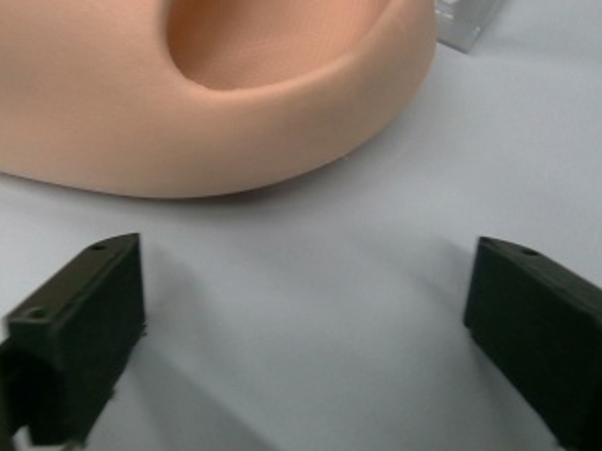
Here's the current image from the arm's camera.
In this image, the depth of the slipper near <149, 94> is roughly 8.9 centimeters.
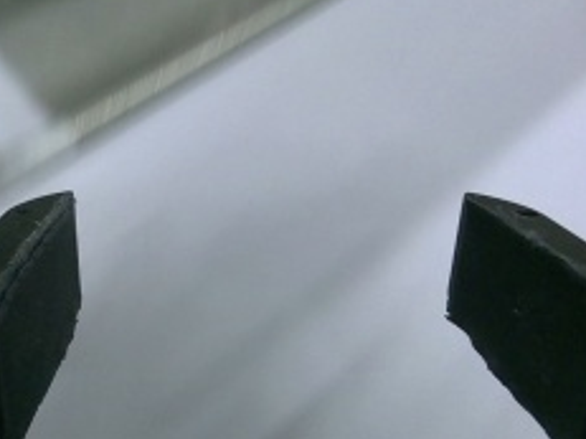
In this image, the depth of the spot at <242, 237> is roughly 16.8 centimeters.
